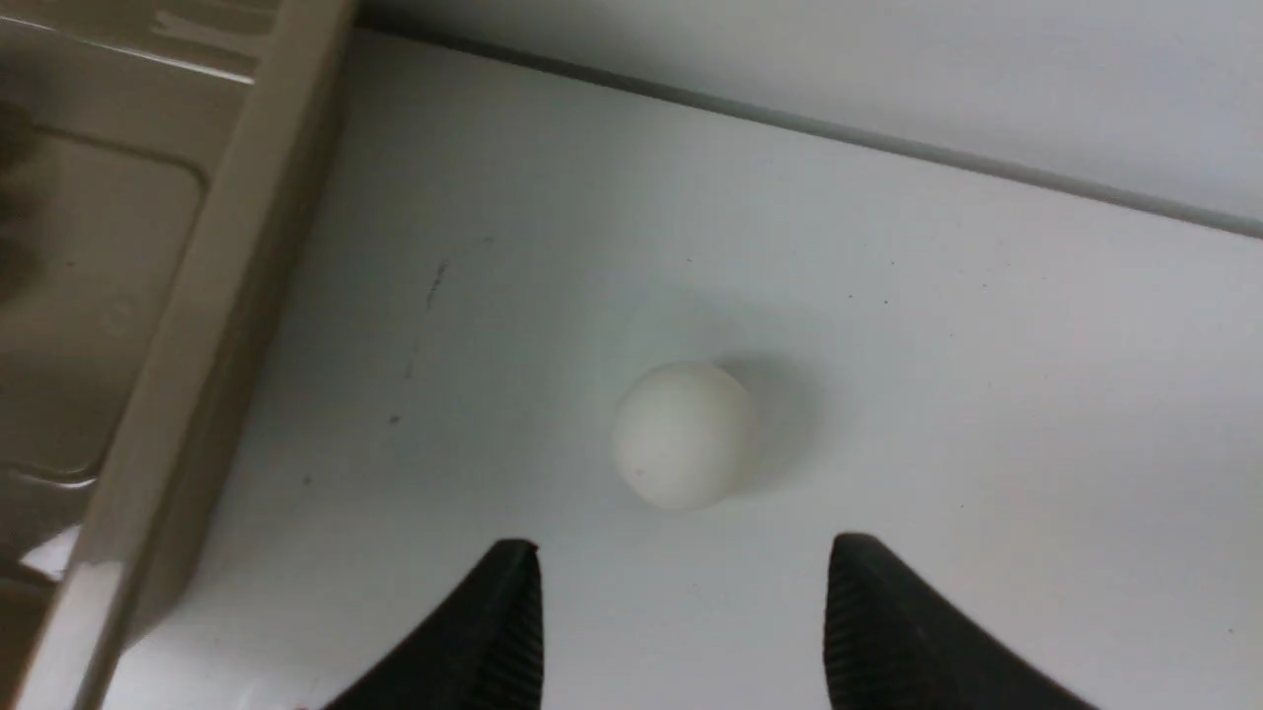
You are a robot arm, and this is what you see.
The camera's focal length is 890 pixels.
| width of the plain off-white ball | 0.04 m |
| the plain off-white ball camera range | 0.22 m |
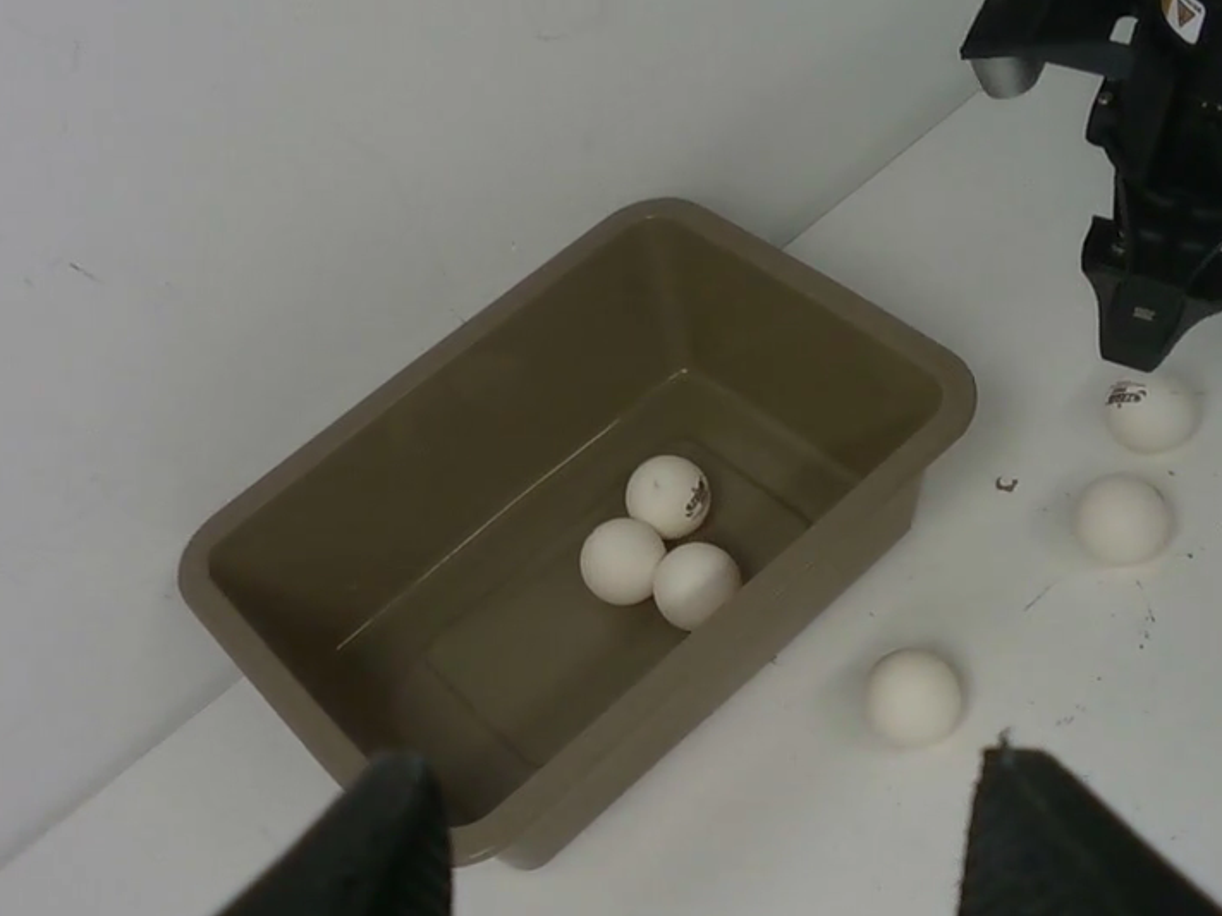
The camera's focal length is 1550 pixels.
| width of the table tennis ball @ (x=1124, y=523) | 0.04 m |
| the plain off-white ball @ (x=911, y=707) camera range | 0.62 m |
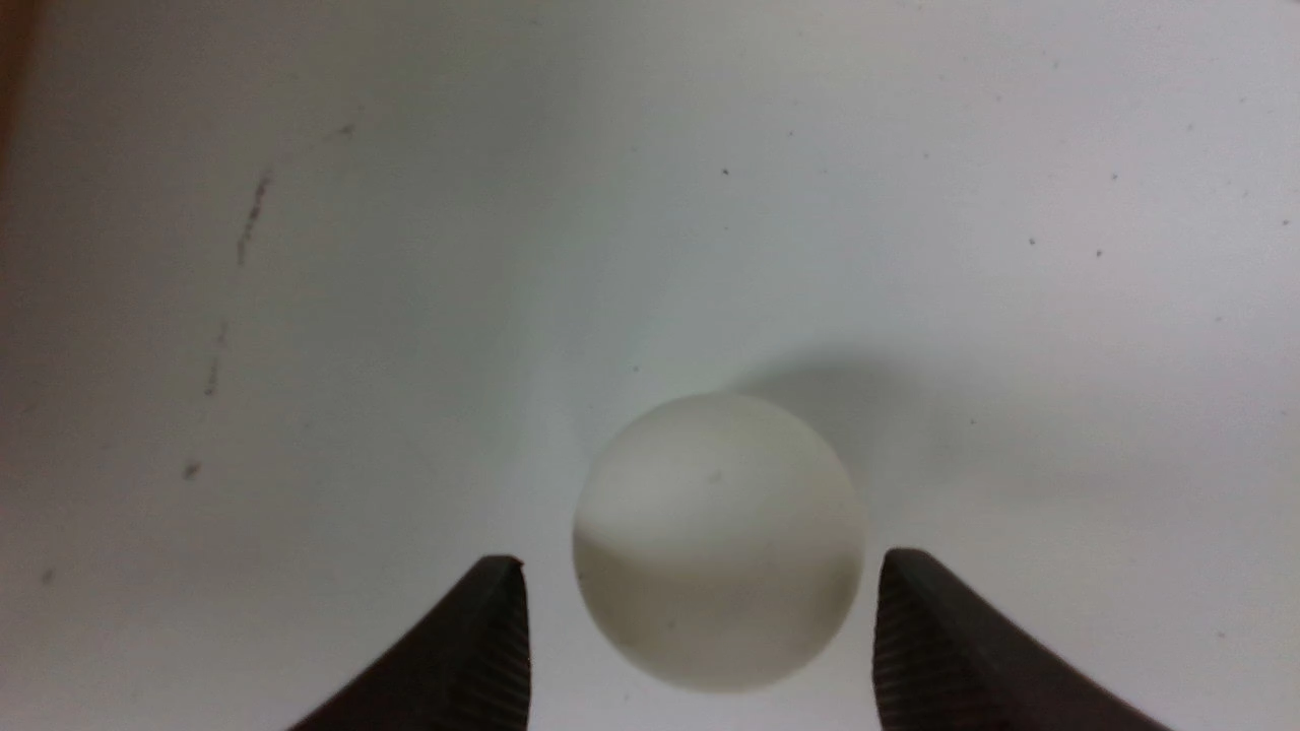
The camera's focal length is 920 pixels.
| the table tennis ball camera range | 0.11 m |
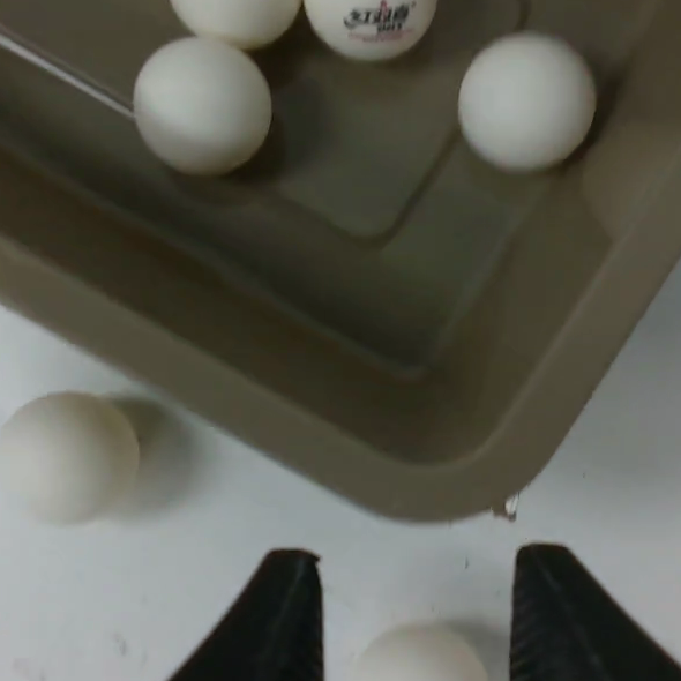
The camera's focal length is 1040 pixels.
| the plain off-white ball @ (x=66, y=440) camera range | 0.29 m |
